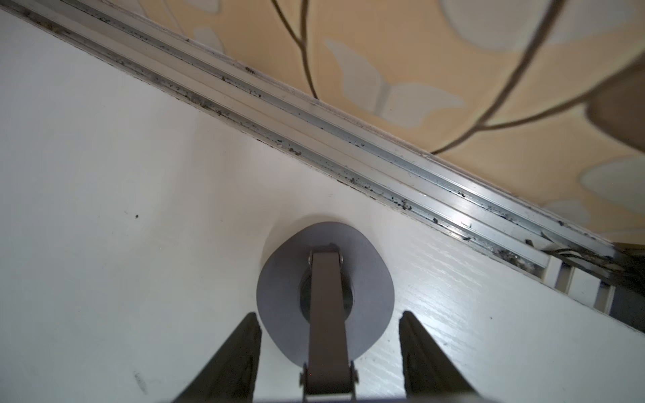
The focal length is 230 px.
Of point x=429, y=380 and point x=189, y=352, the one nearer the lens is point x=429, y=380.
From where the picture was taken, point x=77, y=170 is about 16.9 cm away.
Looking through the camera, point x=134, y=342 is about 14.8 cm away.
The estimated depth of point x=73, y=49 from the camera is 18.7 cm.
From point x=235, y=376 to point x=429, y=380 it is 6.2 cm.
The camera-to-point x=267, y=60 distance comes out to 20.9 cm.
